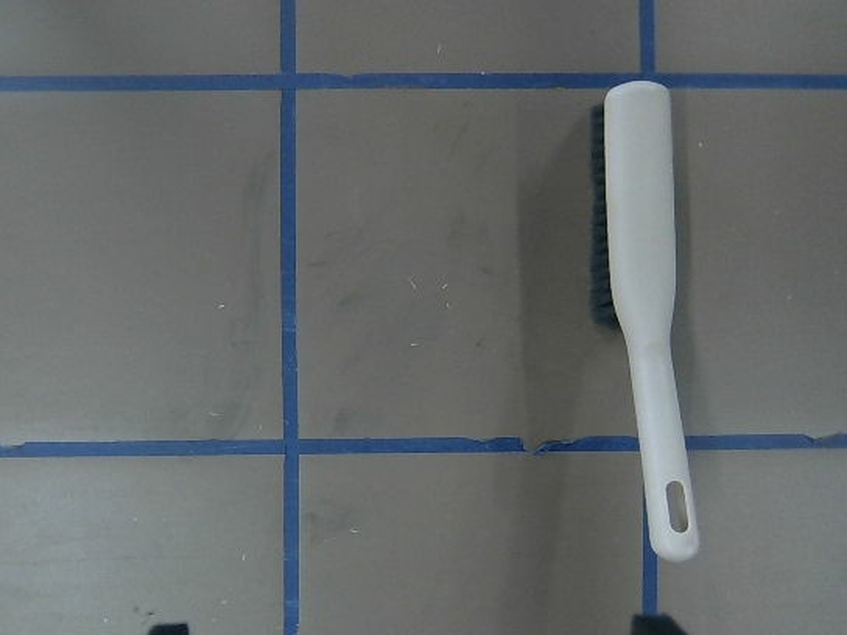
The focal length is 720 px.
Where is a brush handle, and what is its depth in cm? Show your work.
Pixel: (637, 108)
Opposite edges: (632, 83), (664, 557)
Span in pixels = √((664 − 632)² + (557 − 83)²) = 475 px
True span ≈ 26.8 cm
Distance = focal length × true span ÷ span in pixels = 720 × 26.8 ÷ 475 = 40.6 cm
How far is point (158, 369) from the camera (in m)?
0.472
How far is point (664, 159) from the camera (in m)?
0.421
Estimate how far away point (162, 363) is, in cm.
47.2
